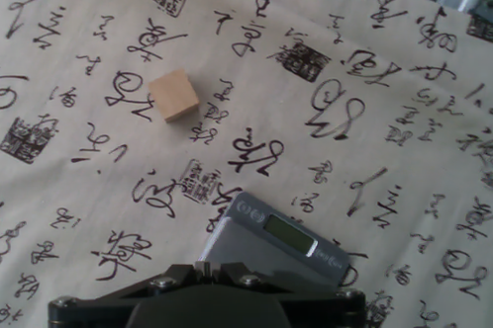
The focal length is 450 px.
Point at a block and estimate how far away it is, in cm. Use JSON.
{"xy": [171, 91], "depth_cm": 33.5}
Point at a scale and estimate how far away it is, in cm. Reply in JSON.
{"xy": [259, 239], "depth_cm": 35.3}
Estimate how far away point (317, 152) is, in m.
0.37
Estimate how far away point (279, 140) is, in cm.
36.5
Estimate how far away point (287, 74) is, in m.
0.37
